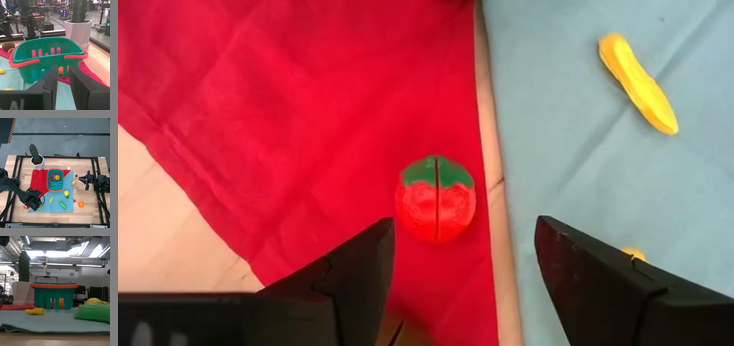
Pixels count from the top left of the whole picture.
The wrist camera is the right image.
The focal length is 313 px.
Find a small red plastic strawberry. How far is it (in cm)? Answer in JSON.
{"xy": [436, 199], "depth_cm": 15.3}
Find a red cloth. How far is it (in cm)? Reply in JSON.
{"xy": [291, 106], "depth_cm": 20.4}
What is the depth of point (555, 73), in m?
0.19
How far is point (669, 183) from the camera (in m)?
0.17
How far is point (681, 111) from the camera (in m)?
0.18
